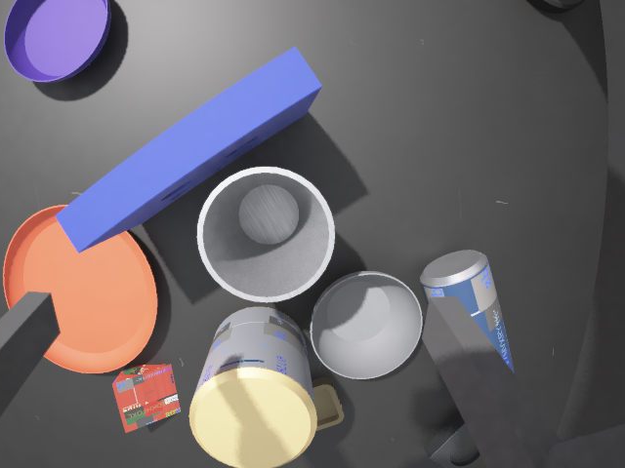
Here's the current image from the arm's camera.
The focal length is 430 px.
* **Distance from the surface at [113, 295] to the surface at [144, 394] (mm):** 84
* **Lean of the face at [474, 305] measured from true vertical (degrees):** 87
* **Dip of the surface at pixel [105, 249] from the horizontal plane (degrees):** 0
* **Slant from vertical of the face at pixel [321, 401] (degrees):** 90
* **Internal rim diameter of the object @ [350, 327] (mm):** 80
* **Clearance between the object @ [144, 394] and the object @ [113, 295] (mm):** 6
